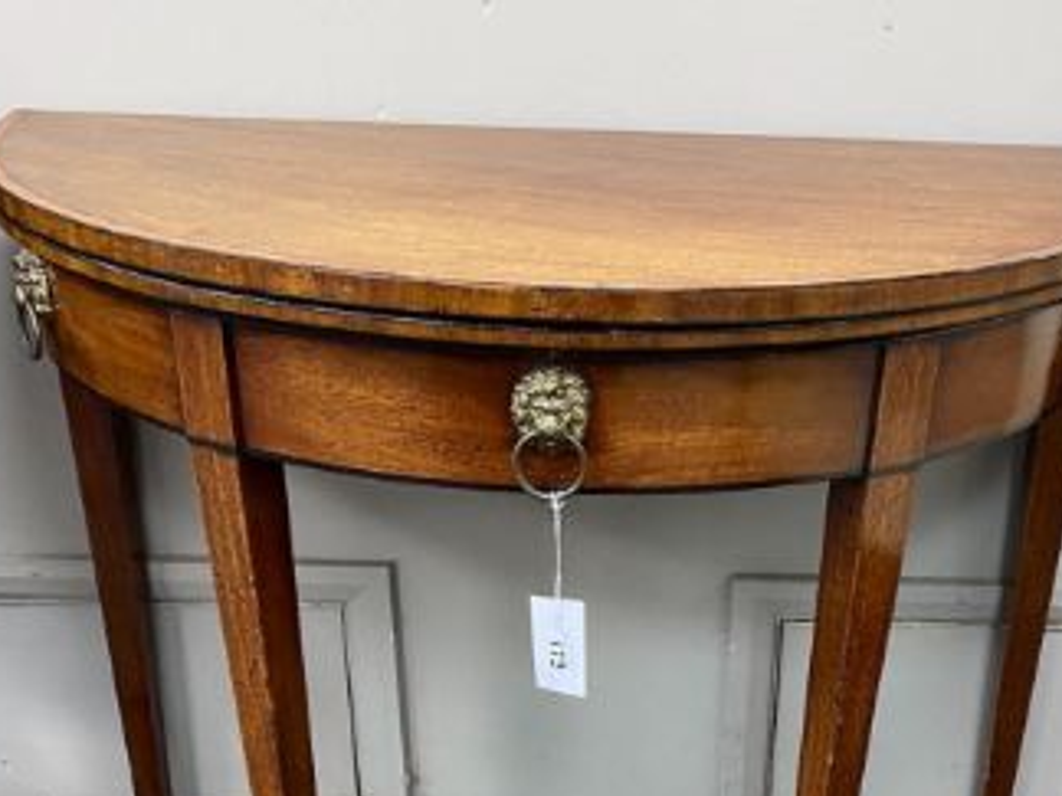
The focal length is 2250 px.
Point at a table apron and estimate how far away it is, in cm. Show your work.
Location: (624, 398)
Edge pixels: (63, 368), (1047, 407)
Size in the image = sqrt((1047 - 63)**2 + (407 - 368)**2) = 985 px
Real size ~ 74.9 cm
Depth = focal length * real size / size in the image = 2250 * 74.9 / 985 = 171.1 cm
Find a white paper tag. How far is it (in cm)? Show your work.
Location: (558, 643)
Edge pixels: (552, 597), (562, 692)
Size in the image = sqrt((562 - 552)**2 + (692 - 597)**2) = 96 px
Real size ~ 7.8 cm
Depth = focal length * real size / size in the image = 2250 * 7.8 / 96 = 182.8 cm
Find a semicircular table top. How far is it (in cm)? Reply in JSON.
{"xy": [565, 211], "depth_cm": 179.4}
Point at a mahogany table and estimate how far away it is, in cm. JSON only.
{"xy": [565, 368], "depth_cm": 166.3}
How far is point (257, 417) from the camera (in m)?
1.752
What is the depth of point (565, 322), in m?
1.630
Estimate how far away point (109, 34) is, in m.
2.096
